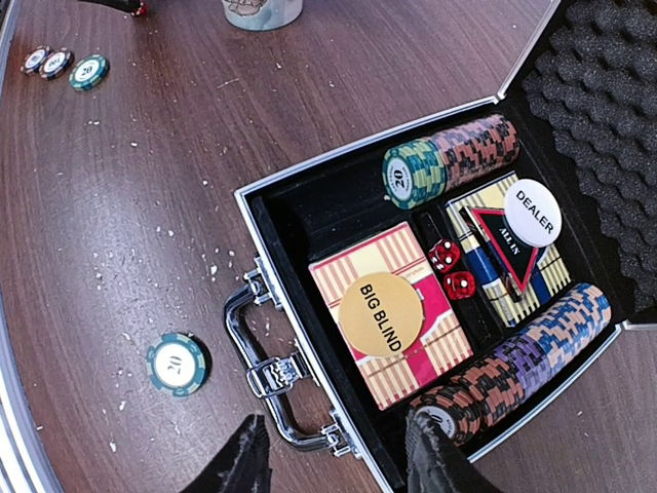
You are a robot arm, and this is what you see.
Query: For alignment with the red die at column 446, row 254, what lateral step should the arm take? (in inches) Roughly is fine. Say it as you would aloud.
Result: three inches right
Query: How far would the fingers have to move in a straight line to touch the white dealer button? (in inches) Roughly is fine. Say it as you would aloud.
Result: seven inches
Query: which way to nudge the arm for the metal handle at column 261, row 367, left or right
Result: left
